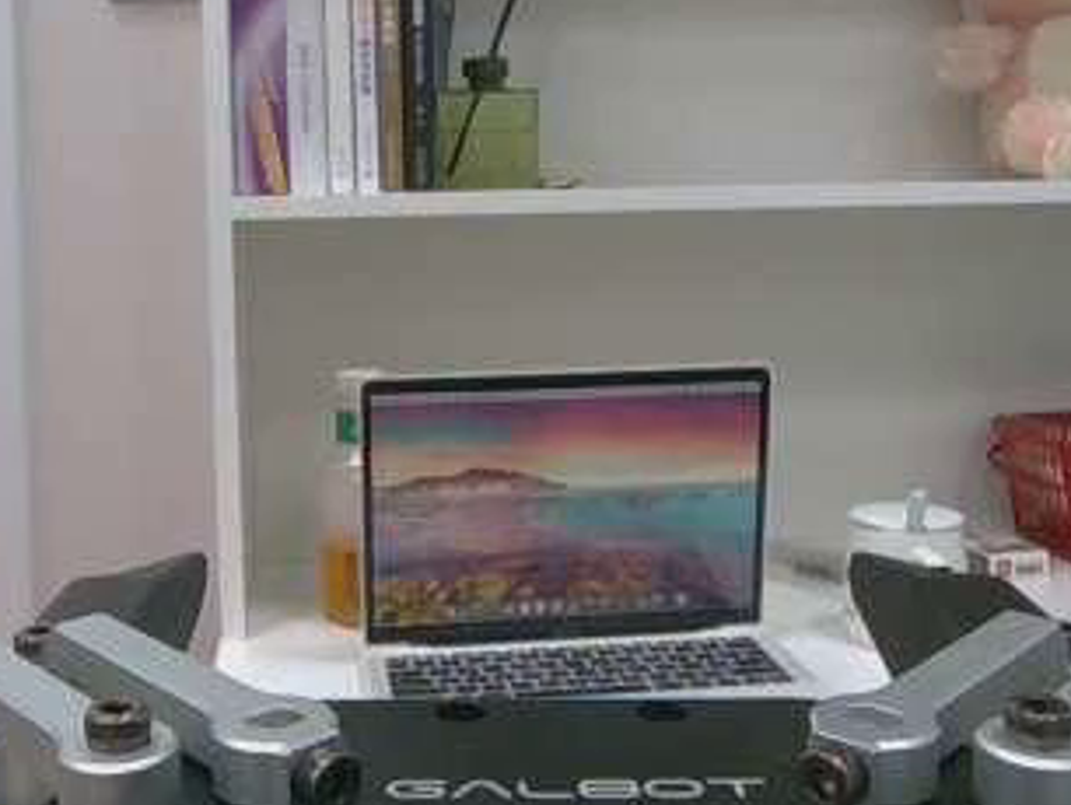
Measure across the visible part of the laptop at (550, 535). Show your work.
Actual size ≈ 29.6 cm
Edge pixels: (364, 542), (763, 528)
Size in pixels = sqrt((763 - 364)^2 + (542 - 528)^2) = 399 px
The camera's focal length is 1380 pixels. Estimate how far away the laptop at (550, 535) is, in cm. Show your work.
Depth = focal length * actual size / size in pixels = 1380 * 29.6 / 399 = 102.4 cm
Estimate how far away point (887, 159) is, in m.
1.354
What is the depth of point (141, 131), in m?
1.291
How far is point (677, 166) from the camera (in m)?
1.332
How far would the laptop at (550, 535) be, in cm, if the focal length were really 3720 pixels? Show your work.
Depth = focal length * actual size / size in pixels = 3720 * 29.6 / 399 = 276.0 cm
